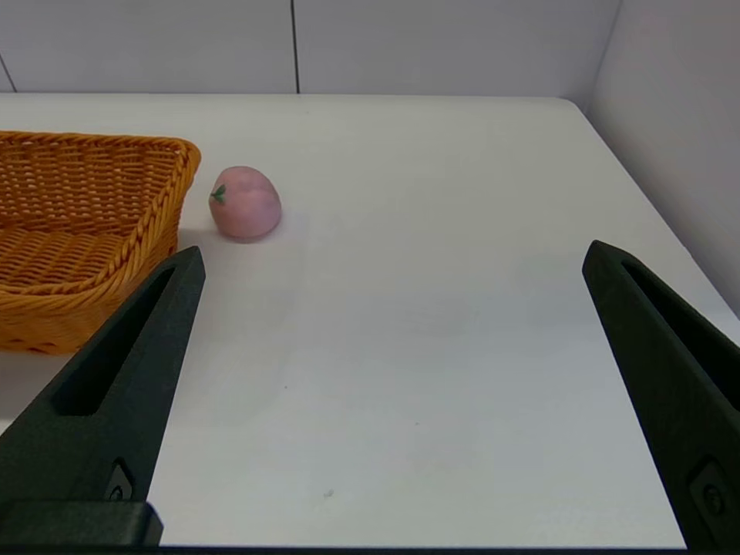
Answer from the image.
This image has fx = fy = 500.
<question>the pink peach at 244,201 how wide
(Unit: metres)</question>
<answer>about 0.057 metres</answer>
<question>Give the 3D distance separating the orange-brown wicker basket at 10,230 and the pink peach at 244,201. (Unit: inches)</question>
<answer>about 8.4 inches</answer>
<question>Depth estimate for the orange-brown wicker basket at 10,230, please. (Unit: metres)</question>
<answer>about 0.432 metres</answer>
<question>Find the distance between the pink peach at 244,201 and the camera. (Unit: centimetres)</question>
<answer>about 40.4 centimetres</answer>
